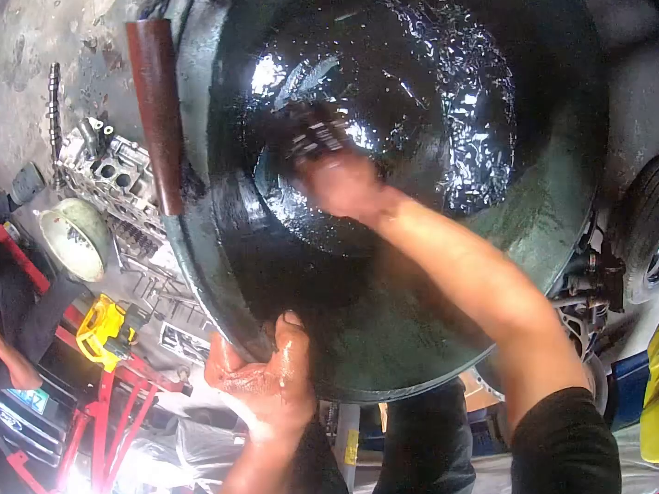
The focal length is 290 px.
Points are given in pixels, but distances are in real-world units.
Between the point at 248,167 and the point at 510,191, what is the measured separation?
46.6 cm

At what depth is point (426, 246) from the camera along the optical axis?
0.311 m

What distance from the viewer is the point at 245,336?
16.5cm

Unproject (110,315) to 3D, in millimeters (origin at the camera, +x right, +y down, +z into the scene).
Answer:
(-964, 292, 956)

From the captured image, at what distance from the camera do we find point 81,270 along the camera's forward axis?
2.421ft

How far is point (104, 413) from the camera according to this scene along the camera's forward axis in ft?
3.278

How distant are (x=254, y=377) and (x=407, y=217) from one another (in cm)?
23.8

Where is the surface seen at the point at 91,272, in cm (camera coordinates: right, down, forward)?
(-78.6, 7.4, 70.1)

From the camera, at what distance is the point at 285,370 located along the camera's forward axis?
6.72 inches

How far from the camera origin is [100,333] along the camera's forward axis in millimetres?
909

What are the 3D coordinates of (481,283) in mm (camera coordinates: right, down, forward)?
(167, 37, 280)

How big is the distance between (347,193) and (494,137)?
0.321 m

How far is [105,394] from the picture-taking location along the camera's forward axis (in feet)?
3.541

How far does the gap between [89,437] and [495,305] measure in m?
1.916

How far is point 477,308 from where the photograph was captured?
10.81 inches

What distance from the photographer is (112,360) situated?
2.992 ft
